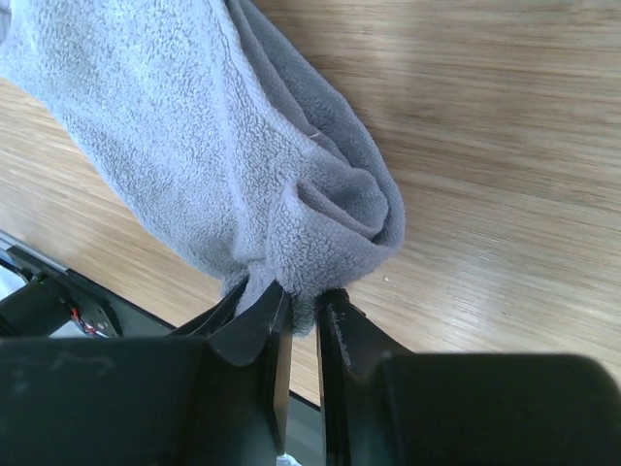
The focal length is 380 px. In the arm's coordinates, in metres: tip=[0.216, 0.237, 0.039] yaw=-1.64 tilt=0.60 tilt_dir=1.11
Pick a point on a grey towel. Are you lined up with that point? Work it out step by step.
Grey towel: pixel (240, 159)
Spot straight below the gripper: (338, 241)
Offset right in the picture ≈ -0.029 m
Offset up in the picture ≈ 0.042 m
Picture right, in the arm's axes = (cos(yaw), sin(yaw)) = (cos(-1.64), sin(-1.64)) = (-0.069, -0.998)
Picture up, in the arm's axes = (-sin(yaw), cos(yaw)) = (0.998, -0.069)
Move = offset right * picture right + offset up * picture up = -0.029 * (-0.069, -0.998) + 0.042 * (0.998, -0.069) = (0.044, 0.026) m
Target = tip + move = (0.216, 0.237) + (0.044, 0.026) = (0.260, 0.263) m
Distance to move = sqrt(0.044^2 + 0.026^2) = 0.051 m
Lined up (within 0.02 m)? 0.051 >= 0.02, so no
